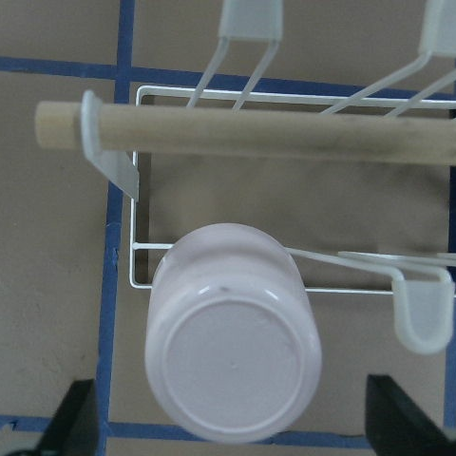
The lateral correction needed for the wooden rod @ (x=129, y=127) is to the left.
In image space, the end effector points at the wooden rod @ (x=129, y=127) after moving up.
